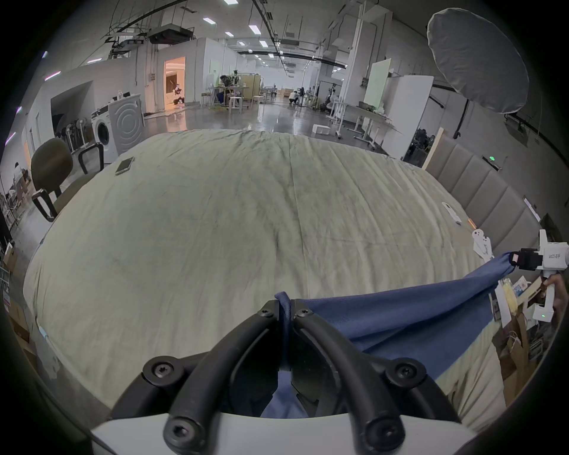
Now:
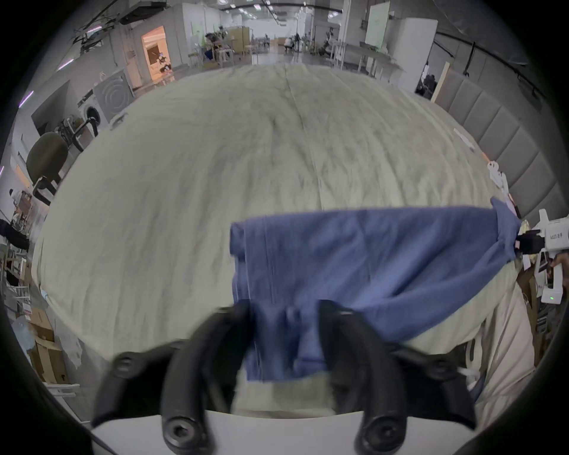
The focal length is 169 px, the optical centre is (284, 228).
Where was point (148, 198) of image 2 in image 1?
[159, 304]
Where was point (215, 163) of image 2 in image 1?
[219, 285]
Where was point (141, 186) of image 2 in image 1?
[151, 286]
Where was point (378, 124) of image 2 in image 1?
[366, 230]
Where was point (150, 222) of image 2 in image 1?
[165, 330]
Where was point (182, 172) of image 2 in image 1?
[189, 286]
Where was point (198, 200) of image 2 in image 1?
[207, 322]
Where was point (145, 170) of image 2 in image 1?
[152, 267]
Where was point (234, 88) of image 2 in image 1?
[237, 170]
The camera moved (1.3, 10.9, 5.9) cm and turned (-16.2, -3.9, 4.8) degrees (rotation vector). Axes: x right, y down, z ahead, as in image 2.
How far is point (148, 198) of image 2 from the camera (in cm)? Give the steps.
Same point in image 1: (159, 304)
Lens distortion: too large to triangulate
Estimated depth ≈ 17.3 cm
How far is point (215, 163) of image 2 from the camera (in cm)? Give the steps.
Same point in image 1: (219, 285)
Lens distortion: too large to triangulate
Estimated depth ≈ 19.9 cm
